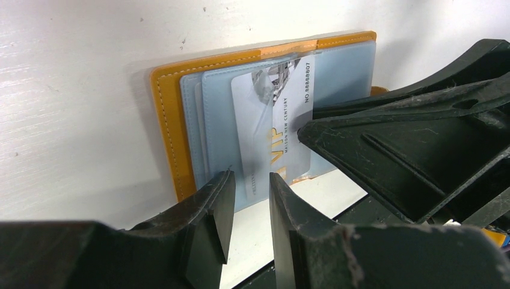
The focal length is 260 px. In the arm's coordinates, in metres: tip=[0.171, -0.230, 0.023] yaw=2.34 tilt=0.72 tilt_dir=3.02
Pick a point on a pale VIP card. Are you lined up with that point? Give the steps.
Pale VIP card: at (273, 121)
Spot straight below the gripper: (245, 171)
Offset right in the picture ≈ 0.019 m
Offset up in the picture ≈ 0.028 m
Picture right, in the arm's axes = (cos(yaw), sin(yaw)) = (cos(2.34), sin(2.34)) = (-0.696, 0.718)
Picture up, in the arm's axes = (-sin(yaw), cos(yaw)) = (-0.718, -0.696)
Move = offset right · picture right + offset up · picture up = 0.019 · (-0.696, 0.718) + 0.028 · (-0.718, -0.696) = (-0.033, -0.006) m
New position = tip + move = (0.171, -0.230) + (-0.033, -0.006) = (0.138, -0.236) m
Length of the move = √((-0.033)² + (-0.006)²) = 0.034 m
Lined up (within 0.02 m)? 0.034 ≥ 0.02, so no
